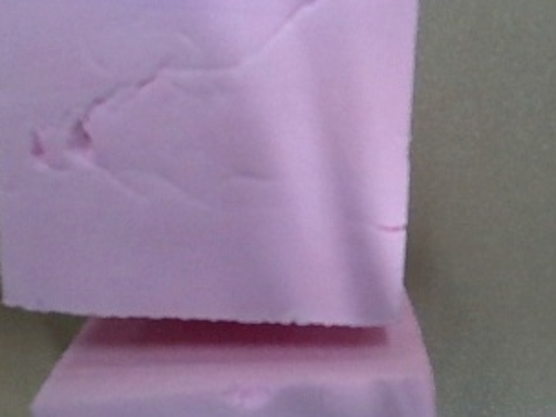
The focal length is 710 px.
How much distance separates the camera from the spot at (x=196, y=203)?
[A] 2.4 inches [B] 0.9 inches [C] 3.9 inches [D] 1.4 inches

[C]

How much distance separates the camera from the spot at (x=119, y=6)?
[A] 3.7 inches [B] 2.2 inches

[A]

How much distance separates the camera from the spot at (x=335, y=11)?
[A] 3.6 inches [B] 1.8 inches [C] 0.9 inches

[A]

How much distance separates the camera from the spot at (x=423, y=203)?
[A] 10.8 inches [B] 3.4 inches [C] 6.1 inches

[C]

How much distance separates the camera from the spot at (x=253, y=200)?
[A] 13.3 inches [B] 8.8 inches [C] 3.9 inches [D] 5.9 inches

[C]

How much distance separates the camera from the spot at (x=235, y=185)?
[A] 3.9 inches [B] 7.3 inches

[A]

